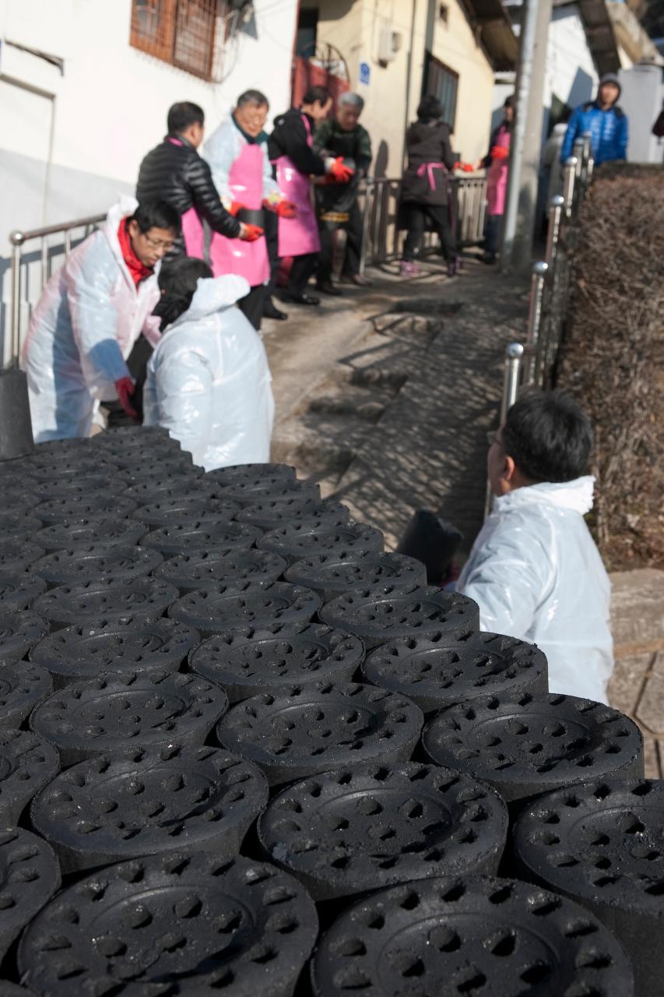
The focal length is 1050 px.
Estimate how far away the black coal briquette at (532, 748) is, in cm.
152.7
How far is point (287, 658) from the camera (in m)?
1.741
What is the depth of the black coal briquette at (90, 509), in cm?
249.6
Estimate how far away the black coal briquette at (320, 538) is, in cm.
232.4
